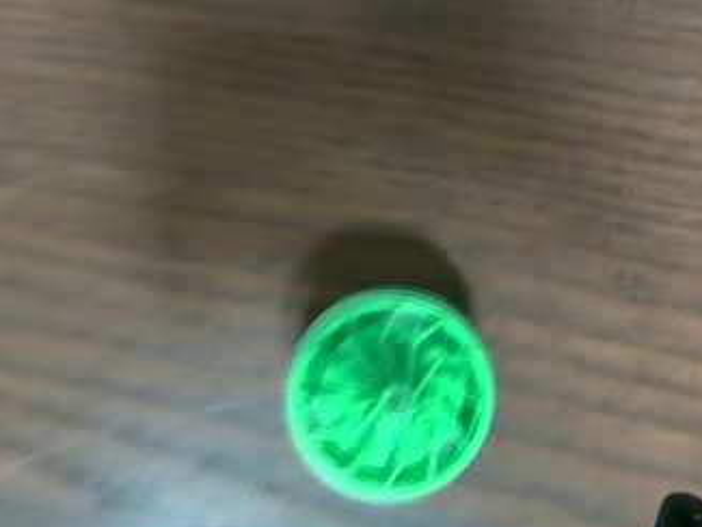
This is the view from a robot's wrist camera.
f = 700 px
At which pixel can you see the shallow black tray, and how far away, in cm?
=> This photo doesn't show any shallow black tray.
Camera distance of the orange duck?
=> No orange duck in view, so I can't say.
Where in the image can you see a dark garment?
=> I don't see the dark garment anywhere in the frame.
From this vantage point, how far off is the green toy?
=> About 17.1 cm
